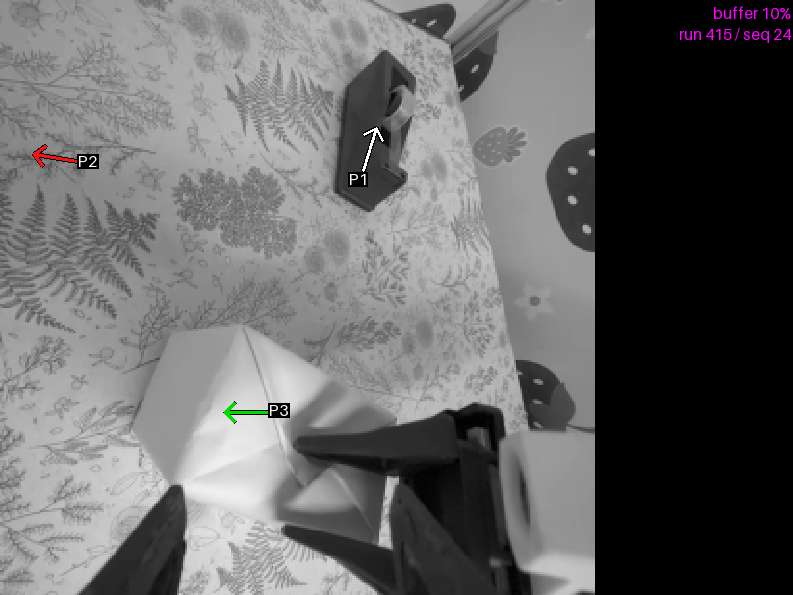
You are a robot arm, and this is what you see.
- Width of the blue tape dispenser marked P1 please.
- 8.0 centimetres.
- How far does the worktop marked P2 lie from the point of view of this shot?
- 24.4 centimetres.
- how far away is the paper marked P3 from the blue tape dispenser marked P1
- 34.9 centimetres.
